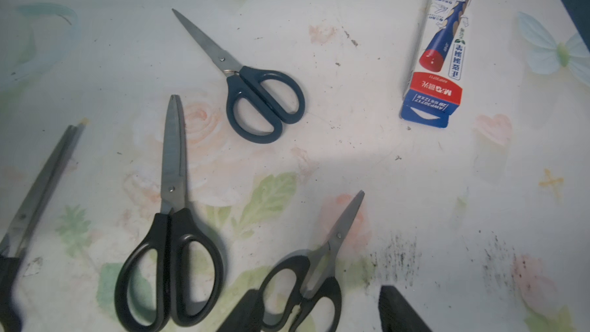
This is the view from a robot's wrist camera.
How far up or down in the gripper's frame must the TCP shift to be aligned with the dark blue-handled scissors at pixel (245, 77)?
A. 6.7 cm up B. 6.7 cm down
A.
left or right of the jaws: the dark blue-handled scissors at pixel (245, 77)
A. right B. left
B.
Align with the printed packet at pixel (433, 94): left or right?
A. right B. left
A.
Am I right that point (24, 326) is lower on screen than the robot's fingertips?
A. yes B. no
A.
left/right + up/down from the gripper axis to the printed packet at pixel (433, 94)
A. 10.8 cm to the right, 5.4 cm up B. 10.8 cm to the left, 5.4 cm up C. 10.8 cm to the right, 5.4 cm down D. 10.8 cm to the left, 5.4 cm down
A.
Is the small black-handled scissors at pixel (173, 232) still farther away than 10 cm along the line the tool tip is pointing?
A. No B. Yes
A.
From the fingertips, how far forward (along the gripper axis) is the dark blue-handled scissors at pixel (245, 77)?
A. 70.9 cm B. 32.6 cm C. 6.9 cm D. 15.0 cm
D.
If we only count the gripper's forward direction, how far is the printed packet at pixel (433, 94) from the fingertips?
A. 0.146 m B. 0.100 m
A.
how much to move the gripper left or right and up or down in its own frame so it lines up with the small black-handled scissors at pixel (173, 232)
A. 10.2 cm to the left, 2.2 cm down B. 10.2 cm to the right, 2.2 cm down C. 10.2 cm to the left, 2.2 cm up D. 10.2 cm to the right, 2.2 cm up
A.
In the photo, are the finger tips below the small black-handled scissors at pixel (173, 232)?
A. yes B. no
A.
